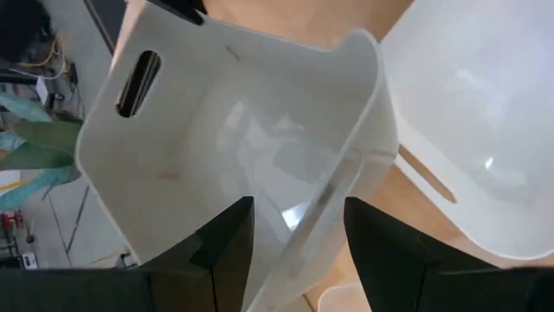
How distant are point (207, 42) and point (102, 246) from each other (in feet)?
10.55

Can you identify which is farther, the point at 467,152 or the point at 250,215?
the point at 467,152

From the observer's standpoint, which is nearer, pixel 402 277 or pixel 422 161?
pixel 402 277

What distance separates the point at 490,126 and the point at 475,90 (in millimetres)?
28

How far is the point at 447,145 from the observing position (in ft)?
0.70

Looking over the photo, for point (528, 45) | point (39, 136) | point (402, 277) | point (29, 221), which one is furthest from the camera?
point (29, 221)

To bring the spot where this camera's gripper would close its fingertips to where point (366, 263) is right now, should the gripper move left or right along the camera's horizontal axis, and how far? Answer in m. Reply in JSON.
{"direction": "right", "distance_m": 0.019}

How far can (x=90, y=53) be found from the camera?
2523 millimetres

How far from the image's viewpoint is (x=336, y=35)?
0.26m

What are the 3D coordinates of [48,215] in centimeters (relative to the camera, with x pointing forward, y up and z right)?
(336.6, -68.9, -280.8)

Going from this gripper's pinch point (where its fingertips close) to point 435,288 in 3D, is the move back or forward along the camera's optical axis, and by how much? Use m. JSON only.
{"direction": "back", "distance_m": 0.052}

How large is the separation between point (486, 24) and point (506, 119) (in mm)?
66

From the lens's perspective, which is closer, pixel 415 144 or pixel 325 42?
pixel 415 144

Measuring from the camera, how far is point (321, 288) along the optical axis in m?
0.31

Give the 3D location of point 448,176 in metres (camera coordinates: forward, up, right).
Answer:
(0.212, -0.014, 0.129)

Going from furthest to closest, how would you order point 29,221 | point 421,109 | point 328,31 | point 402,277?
point 29,221
point 328,31
point 421,109
point 402,277

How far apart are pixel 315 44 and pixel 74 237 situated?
3889 millimetres

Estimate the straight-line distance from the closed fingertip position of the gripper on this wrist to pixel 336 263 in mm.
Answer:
212

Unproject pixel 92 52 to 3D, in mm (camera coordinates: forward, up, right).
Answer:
(2491, 952, -1680)

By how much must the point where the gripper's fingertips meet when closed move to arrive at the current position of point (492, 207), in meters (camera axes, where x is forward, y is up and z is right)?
(0.062, -0.011, 0.121)

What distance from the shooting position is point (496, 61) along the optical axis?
18.8cm

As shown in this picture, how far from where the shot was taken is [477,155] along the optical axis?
202 mm

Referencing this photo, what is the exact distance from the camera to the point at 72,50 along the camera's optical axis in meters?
2.82

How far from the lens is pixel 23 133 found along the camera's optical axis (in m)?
0.34

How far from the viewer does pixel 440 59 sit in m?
0.21

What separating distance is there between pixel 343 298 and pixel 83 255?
12.187 ft

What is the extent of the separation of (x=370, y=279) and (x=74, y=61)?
361.5cm
